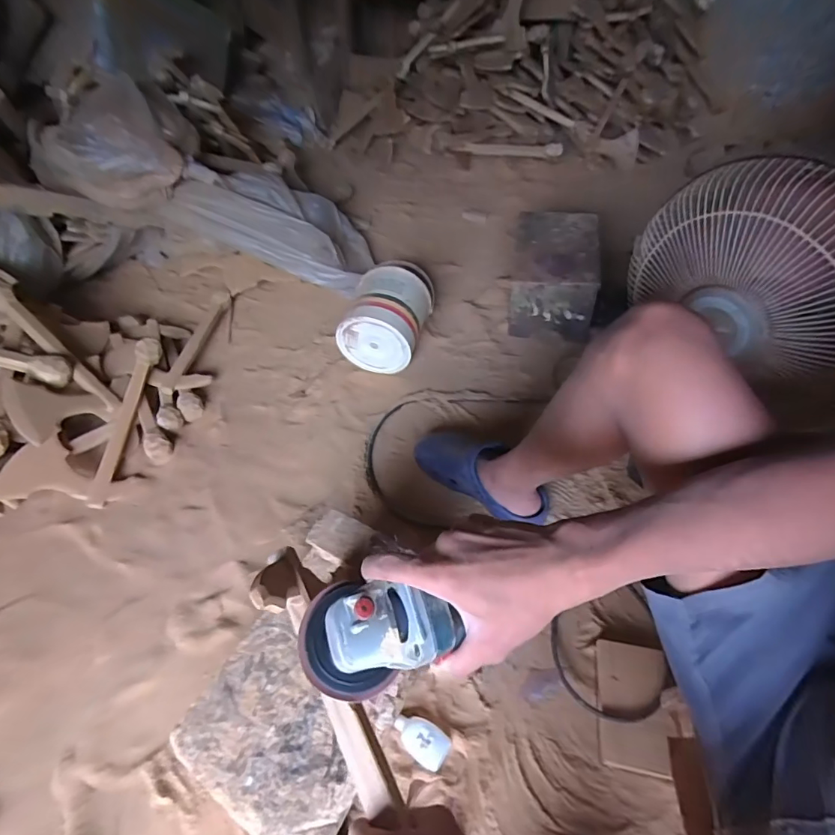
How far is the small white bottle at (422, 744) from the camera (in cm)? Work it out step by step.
Edge pixels: (396, 718), (445, 760)
Physical size ≈ 8.7 cm
Size in the image = √((445 - 396)² + (760 - 718)²) = 65 px
Focal length ≈ 460 px
Depth = focal length × physical size / size in the image = 460 × 8.7 / 65 = 61.6 cm
